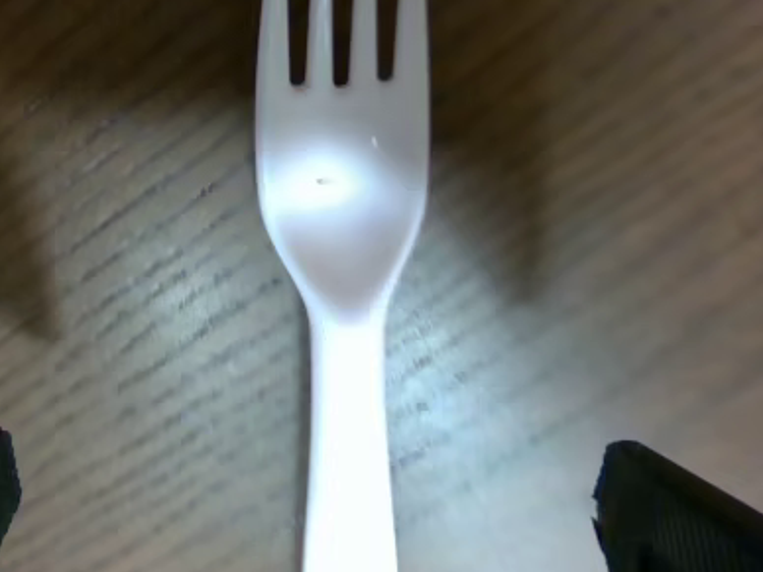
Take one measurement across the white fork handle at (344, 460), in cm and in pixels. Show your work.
Physical span ≈ 1.5 cm
Edges: (311, 460), (388, 460)
Span in the image = 388 - 311 = 77 px
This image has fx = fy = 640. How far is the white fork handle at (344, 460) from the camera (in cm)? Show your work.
Depth = focal length × physical span / span in the image = 640 × 1.5 / 77 = 12.5 cm
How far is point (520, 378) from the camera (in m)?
0.119
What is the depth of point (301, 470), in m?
0.127
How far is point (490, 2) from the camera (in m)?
0.089
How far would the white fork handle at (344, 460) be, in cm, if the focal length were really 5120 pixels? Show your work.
Depth = focal length × physical span / span in the image = 5120 × 1.5 / 77 = 99.7 cm
